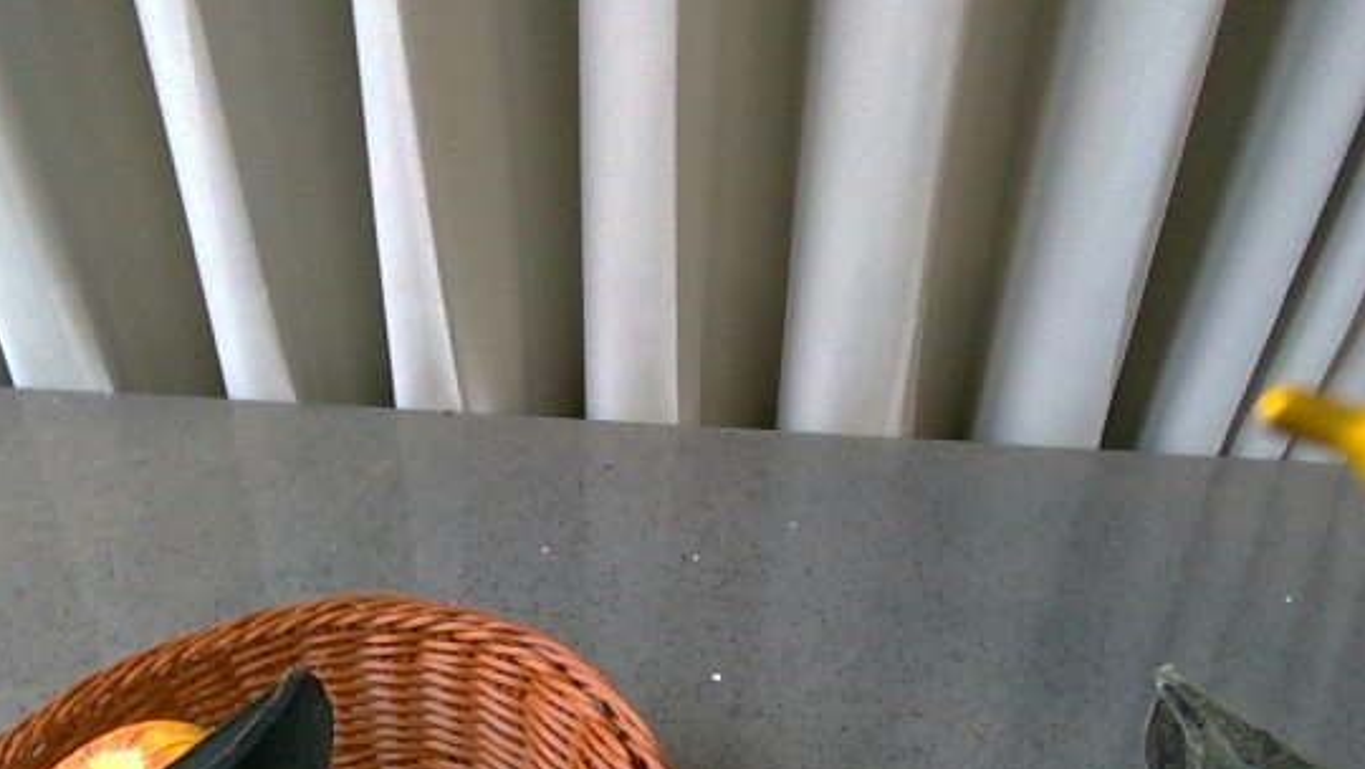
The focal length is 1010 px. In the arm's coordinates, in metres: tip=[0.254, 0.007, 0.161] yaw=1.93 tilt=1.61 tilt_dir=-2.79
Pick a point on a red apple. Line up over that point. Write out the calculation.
Red apple: at (125, 757)
Spot straight below the gripper: below the image
Offset right in the image ≈ -0.165 m
Offset up in the image ≈ 0.163 m
Image right, in the arm's axes = (cos(yaw), sin(yaw)) = (cos(1.93), sin(1.93)) = (-0.352, 0.936)
Image up, in the arm's axes = (-sin(yaw), cos(yaw)) = (-0.936, -0.352)
Move = offset right · image right + offset up · image up = -0.165 · (-0.352, 0.936) + 0.163 · (-0.936, -0.352) = (-0.094, -0.212) m
Goal = tip + move = (0.254, 0.007) + (-0.094, -0.212) = (0.160, -0.205) m
Distance to move = √((-0.094)² + (-0.212)²) = 0.232 m
Lined up before the move (within 0.02 m)? 0.232 ≥ 0.02, so no
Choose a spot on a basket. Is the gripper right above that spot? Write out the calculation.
Basket: at (491, 757)
Spot straight below the gripper: below the image
Offset right in the image ≈ -0.058 m
Offset up in the image ≈ 0.216 m
Image right, in the arm's axes = (cos(yaw), sin(yaw)) = (cos(1.93), sin(1.93)) = (-0.352, 0.936)
Image up, in the arm's axes = (-sin(yaw), cos(yaw)) = (-0.936, -0.352)
Move = offset right · image right + offset up · image up = -0.058 · (-0.352, 0.936) + 0.216 · (-0.936, -0.352) = (-0.182, -0.130) m
Goal = tip + move = (0.254, 0.007) + (-0.182, -0.130) = (0.072, -0.123) m
Distance to move = √((-0.182)² + (-0.130)²) = 0.224 m
Lined up (within 0.02 m)? 0.224 ≥ 0.02, so no
